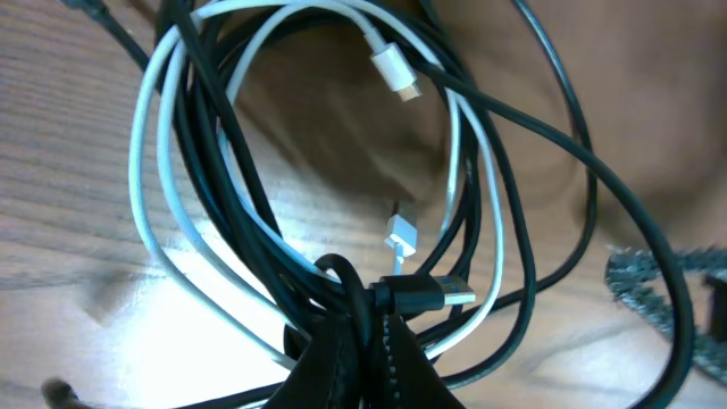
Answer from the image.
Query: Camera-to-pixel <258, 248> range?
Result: Maybe 10 centimeters.
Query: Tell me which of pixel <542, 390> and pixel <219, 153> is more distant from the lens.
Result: Pixel <542, 390>.
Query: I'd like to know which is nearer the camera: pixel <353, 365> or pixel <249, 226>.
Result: Pixel <353, 365> sits closer.
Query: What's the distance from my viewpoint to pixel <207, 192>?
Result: 11 centimeters.
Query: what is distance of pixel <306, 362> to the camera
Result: That's 7 centimeters.
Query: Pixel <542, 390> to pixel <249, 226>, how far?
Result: Around 24 centimeters, point to point.
